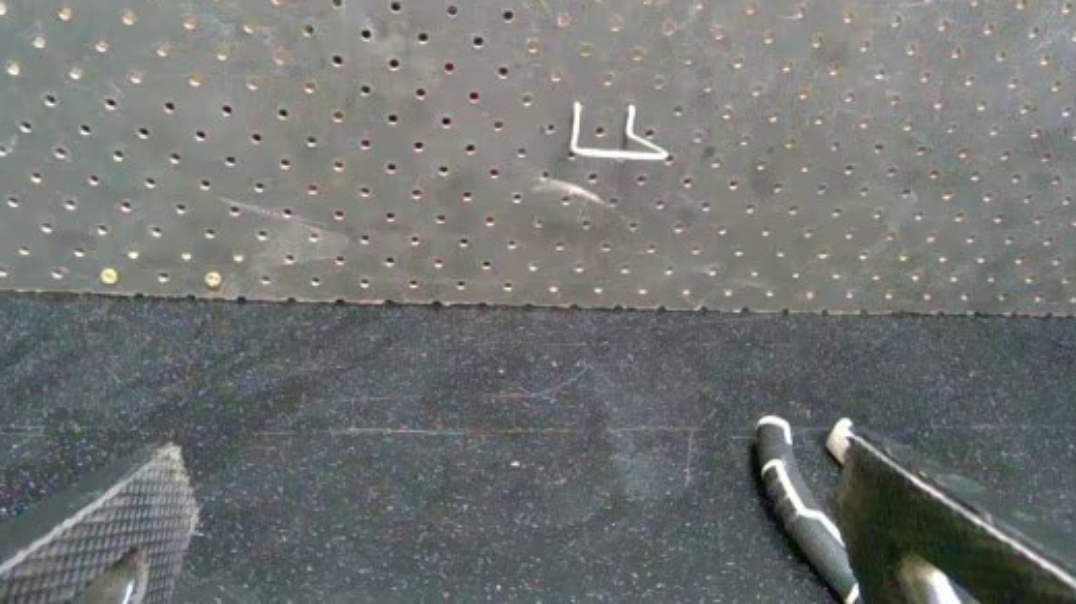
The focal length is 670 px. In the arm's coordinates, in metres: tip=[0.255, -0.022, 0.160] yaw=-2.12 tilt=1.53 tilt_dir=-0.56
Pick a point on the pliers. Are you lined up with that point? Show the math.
Pliers: pixel (791, 493)
Going straight down, the gripper lands: below the picture
Offset right in the picture ≈ 0.129 m
Offset up in the picture ≈ 0.125 m
Picture right, in the arm's axes = (cos(yaw), sin(yaw)) = (cos(-2.12), sin(-2.12)) = (-0.522, -0.853)
Picture up, in the arm's axes = (-sin(yaw), cos(yaw)) = (0.853, -0.522)
Move = offset right × picture right + offset up × picture up = 0.129 × (-0.522, -0.853) + 0.125 × (0.853, -0.522) = (0.039, -0.175) m
Goal = tip + move = (0.255, -0.022) + (0.039, -0.175) = (0.294, -0.197) m
Distance to move = √(0.039² + (-0.175)²) = 0.179 m
Lined up (within 0.02 m)? 0.179 ≥ 0.02, so no
